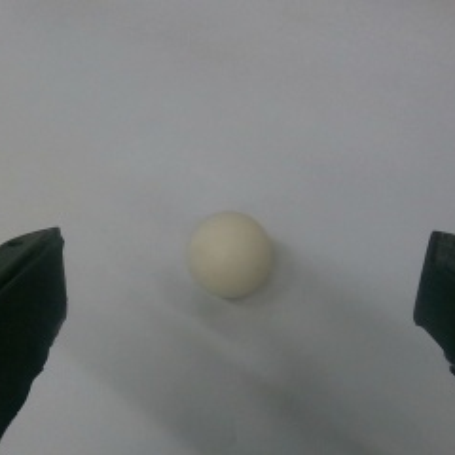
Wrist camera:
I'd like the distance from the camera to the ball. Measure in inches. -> around 7.1 inches
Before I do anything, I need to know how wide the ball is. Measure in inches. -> around 1.6 inches
